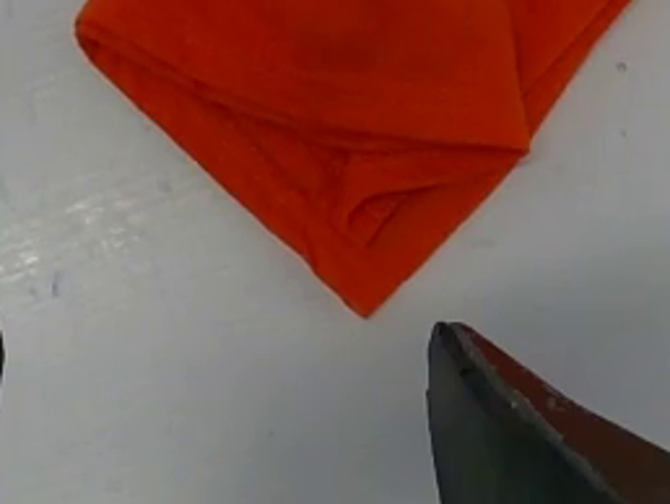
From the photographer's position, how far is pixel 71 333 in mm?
338

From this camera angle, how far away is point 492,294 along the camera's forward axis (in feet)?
1.143

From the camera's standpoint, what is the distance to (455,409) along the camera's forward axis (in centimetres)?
13.3

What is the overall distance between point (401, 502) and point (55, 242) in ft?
0.476

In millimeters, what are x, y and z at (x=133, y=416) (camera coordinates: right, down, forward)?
(-68, 55, 339)

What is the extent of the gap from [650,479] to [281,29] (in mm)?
252

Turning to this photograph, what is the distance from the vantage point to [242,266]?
34.3 cm

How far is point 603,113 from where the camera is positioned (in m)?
0.353

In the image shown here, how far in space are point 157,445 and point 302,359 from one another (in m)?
0.056

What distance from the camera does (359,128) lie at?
0.323m

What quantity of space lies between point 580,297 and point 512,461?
25.5 centimetres

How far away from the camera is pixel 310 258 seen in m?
0.335

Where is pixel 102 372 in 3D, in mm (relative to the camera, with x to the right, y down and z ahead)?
(-78, 41, 338)

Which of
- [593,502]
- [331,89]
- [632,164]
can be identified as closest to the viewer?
[593,502]

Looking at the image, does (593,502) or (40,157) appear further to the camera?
(40,157)

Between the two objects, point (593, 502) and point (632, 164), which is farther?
point (632, 164)

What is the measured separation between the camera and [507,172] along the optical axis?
0.346m

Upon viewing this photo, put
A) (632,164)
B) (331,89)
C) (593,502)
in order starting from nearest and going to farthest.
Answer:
(593,502), (331,89), (632,164)

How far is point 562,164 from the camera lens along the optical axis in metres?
0.351

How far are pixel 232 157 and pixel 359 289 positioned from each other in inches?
2.40

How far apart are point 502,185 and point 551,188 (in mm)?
17

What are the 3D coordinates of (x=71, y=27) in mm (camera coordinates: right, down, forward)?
(-91, -77, 341)

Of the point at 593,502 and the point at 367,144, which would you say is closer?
the point at 593,502
